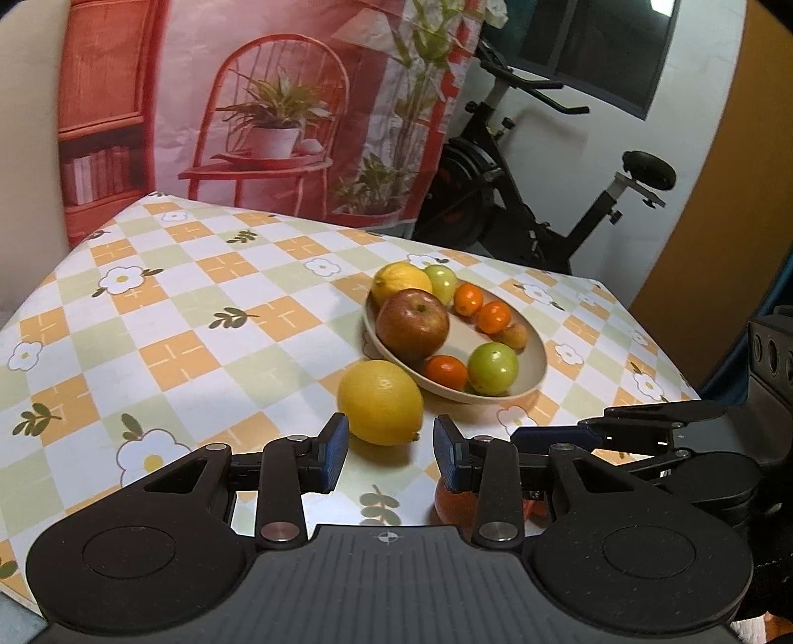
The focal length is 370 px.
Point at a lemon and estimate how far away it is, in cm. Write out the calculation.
Position in the image: (381, 403)
Opposite edges: (337, 402), (422, 402)
Size in pixels = 422 - 337 = 85 px
Physical size: about 5.7 cm
Distance from the camera = focal length * physical size / size in pixels = 370 * 5.7 / 85 = 24.8 cm
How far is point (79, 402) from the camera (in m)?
0.205
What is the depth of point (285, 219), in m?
0.525
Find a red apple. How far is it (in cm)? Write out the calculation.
Position in the image: (411, 325)
Opposite edges: (388, 299), (438, 349)
Size in pixels = sqrt((438 - 388)^2 + (349 - 299)^2) = 71 px
Physical size: about 5.9 cm
Distance from the camera = focal length * physical size / size in pixels = 370 * 5.9 / 71 = 30.7 cm
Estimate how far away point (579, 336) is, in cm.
47.2
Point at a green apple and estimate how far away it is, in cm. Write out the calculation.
Position in the image: (491, 363)
Opposite edges: (492, 342), (492, 395)
Size in pixels = 395 - 342 = 53 px
Physical size: about 4.6 cm
Distance from the camera = focal length * physical size / size in pixels = 370 * 4.6 / 53 = 32.1 cm
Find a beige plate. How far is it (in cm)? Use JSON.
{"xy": [464, 338], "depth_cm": 38.9}
